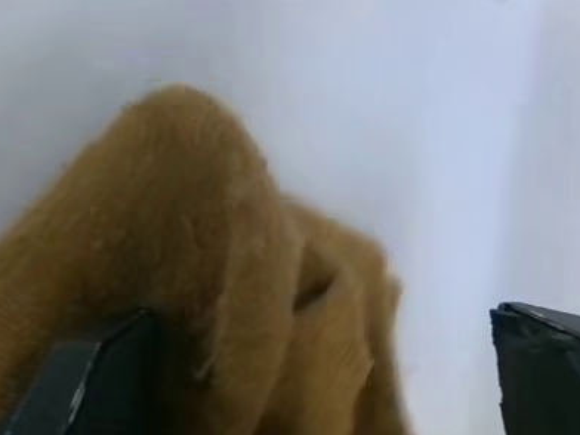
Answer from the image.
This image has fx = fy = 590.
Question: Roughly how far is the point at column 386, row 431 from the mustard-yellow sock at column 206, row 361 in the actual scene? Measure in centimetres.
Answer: ~4.2 cm.

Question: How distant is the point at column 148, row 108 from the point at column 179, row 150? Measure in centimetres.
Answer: ~1.1 cm.

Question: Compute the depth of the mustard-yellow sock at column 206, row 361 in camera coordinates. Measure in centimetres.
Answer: ~8.8 cm.

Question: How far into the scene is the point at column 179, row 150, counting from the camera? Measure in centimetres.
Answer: ~10.0 cm.

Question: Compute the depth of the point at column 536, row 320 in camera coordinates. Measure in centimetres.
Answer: ~8.3 cm.

